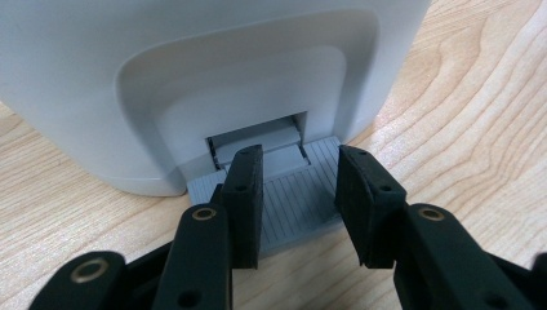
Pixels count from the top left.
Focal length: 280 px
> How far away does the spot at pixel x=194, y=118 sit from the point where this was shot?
9.0 cm
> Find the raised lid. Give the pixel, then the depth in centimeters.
I don't see any raised lid in this image.
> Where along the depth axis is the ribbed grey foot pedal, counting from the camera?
9.7 cm
